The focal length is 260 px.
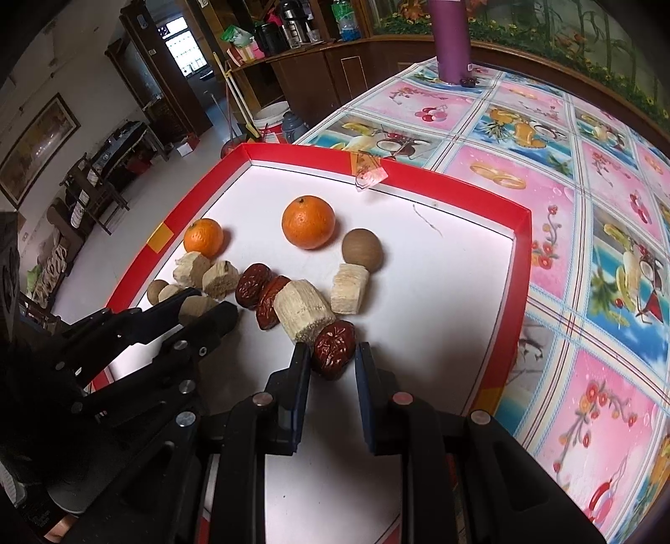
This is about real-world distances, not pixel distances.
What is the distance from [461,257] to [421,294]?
37 millimetres

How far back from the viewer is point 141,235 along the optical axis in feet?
5.875

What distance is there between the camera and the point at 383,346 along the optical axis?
0.421ft

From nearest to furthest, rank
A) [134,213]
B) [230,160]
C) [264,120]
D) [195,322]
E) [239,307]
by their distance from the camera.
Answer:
[195,322], [239,307], [230,160], [264,120], [134,213]

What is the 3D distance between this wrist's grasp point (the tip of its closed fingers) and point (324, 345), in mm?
16

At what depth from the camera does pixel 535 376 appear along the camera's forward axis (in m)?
0.101

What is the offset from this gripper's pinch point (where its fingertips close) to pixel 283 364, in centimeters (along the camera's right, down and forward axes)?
(-2.7, 0.7, 0.3)

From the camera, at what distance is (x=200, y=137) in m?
2.654

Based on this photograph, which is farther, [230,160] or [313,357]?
[230,160]

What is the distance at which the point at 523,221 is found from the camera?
0.126 meters

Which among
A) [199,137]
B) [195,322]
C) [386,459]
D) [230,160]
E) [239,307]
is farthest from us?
[199,137]

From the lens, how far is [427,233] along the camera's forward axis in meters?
0.158

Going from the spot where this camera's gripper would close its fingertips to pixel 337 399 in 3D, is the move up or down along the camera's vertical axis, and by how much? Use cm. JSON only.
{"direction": "down", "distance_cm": 2.1}

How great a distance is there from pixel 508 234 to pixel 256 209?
7.59 inches

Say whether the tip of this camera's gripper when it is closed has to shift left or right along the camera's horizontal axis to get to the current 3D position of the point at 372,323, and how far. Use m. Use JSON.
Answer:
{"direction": "right", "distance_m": 0.020}

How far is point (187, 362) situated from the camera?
97mm

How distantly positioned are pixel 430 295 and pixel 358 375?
0.207 feet

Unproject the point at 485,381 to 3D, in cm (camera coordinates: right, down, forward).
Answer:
(7.3, 4.7, 10.0)

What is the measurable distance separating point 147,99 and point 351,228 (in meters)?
4.781

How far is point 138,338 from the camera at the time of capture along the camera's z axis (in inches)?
4.62

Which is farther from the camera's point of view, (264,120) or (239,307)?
(264,120)

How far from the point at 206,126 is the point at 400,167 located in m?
3.740

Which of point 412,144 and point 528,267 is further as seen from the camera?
point 412,144

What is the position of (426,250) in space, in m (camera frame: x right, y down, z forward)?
(0.058, -0.020, 0.152)

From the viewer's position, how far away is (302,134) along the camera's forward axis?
1361 millimetres

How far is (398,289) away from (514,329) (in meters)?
0.068

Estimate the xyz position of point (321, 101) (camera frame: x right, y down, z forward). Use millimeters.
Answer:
(-62, -1044, 1218)
